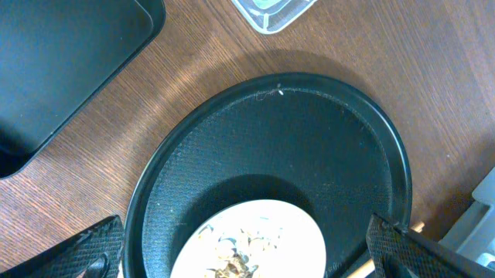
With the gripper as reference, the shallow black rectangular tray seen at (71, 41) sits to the left.
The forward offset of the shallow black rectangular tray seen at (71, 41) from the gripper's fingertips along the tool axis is 152 mm.
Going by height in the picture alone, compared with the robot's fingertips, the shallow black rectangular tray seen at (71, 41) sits higher.
